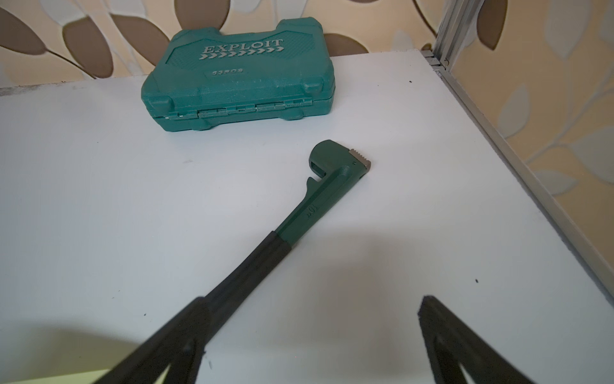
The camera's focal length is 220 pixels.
Which way, and how far, should the hand shift sideways to be centered on the green wrench in cm? -> 0.7 to the right
Which way, and how far, should the hand shift sideways to be centered on the green case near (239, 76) in cm? -> 9.3 to the left
Is the green case beyond where the jaws end up after a 40 centimetres advance along their pointing direction? -> no
